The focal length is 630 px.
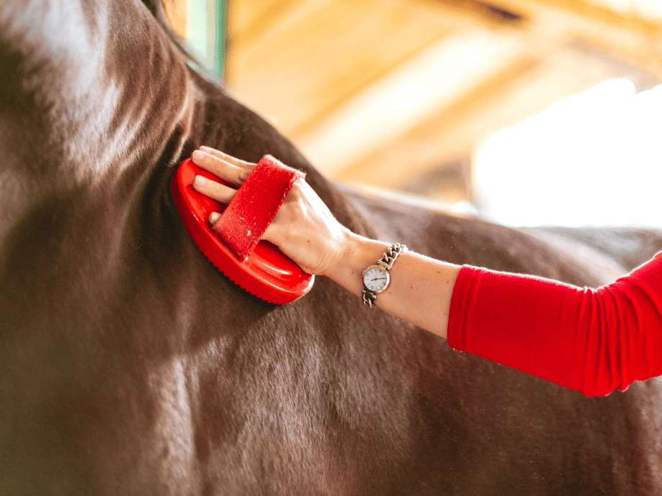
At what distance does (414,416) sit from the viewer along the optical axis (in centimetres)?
75

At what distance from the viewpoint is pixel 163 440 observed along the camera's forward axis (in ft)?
1.74

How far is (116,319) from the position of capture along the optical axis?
537 millimetres

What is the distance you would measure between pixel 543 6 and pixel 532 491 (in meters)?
2.20

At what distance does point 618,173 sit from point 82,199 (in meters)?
4.39

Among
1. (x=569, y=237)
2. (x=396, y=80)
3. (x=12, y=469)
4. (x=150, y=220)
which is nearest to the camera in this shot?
(x=12, y=469)

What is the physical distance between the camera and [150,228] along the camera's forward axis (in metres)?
0.59

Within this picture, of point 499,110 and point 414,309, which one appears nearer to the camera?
point 414,309

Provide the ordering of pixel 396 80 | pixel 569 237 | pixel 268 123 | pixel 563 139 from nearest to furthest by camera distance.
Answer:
pixel 268 123
pixel 569 237
pixel 396 80
pixel 563 139

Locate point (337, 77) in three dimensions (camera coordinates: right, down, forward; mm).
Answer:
(39, -1037, 3845)

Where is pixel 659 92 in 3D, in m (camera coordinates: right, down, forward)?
(1.98, -0.94, 3.84)

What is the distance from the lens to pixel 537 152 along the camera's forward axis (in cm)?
481

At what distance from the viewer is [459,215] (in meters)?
1.04

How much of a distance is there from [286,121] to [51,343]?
3.75m

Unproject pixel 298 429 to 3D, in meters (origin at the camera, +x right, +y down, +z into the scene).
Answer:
(-0.03, 0.18, 0.64)

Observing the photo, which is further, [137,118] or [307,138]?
[307,138]

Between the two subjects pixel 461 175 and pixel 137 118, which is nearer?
pixel 137 118

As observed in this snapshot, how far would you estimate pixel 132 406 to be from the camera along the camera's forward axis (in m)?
0.52

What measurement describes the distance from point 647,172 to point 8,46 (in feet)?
13.7

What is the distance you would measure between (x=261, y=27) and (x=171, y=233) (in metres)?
2.81

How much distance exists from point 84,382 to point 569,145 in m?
4.69

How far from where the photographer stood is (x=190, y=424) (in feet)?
1.82

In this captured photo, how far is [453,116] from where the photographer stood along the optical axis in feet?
15.3
